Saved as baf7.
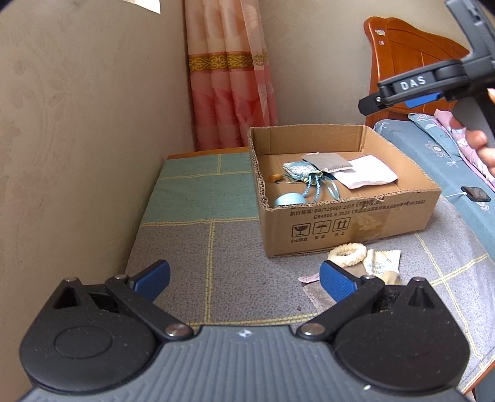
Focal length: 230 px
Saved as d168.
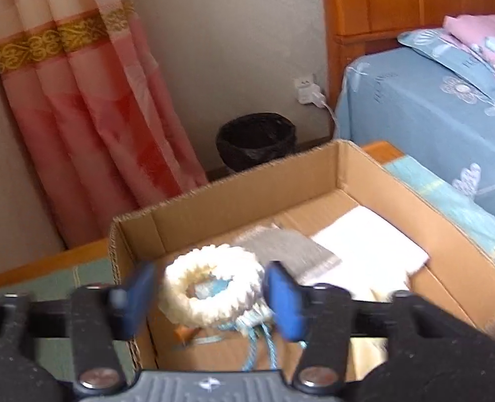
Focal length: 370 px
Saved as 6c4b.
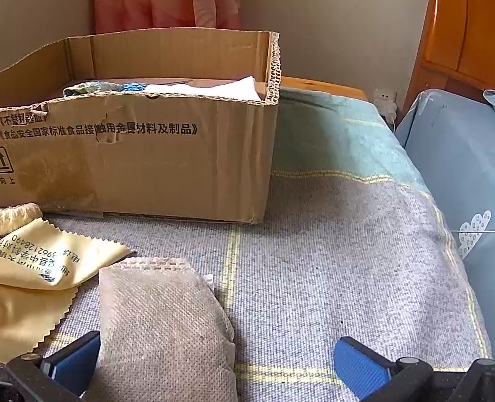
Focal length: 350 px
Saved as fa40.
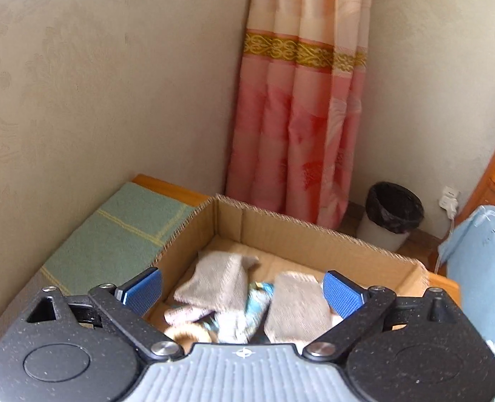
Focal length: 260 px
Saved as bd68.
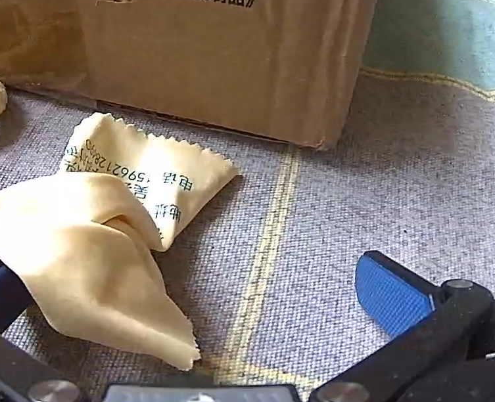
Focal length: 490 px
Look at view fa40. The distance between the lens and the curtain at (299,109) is 635 millimetres.
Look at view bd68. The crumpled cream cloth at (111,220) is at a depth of 109 millimetres.
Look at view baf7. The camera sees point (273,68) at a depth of 1046 millimetres.
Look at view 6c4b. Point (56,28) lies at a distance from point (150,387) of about 753 millimetres.
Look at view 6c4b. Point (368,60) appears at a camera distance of 1128 millimetres.
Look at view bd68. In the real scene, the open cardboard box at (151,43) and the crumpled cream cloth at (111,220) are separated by 77 millimetres, point to point.
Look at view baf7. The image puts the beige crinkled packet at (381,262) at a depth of 232 millimetres.
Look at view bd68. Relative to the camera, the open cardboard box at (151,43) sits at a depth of 159 millimetres.
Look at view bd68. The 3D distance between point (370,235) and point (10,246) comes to 119 millimetres.
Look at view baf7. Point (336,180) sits 350 millimetres from the camera.
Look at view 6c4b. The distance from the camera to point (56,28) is 596 millimetres.
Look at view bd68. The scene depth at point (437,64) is 233 millimetres.
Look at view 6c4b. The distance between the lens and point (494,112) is 883 millimetres.
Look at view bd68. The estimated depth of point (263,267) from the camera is 159 millimetres.
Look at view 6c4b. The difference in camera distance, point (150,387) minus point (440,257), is -91 millimetres.
